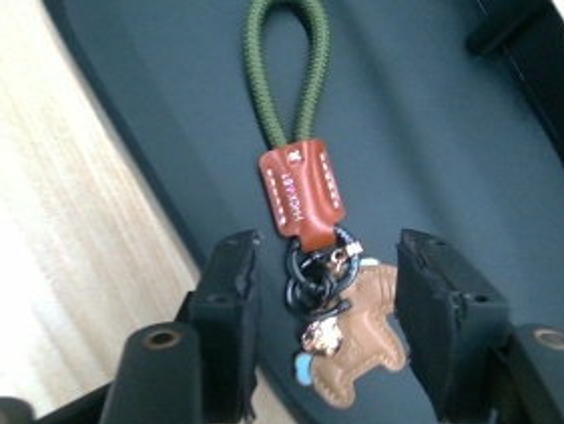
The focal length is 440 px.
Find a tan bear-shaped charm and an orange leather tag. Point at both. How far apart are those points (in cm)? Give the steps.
Tan bear-shaped charm: at (372, 348), depth ~ 16.9 cm
Orange leather tag: at (310, 209), depth ~ 16.4 cm
Gap in the image plane ~ 5.9 cm
Depth gap = 16.9 - 16.4 = 0.5 cm
Distance = sqrt(gap in the image plane**2 + depth gap**2) = sqrt(5.9**2 + 0.5**2) = 5.9 cm
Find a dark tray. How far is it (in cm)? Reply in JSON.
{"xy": [486, 157], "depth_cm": 18.1}
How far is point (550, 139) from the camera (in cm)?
18.3
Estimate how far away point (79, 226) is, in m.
0.17
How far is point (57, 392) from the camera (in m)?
0.16
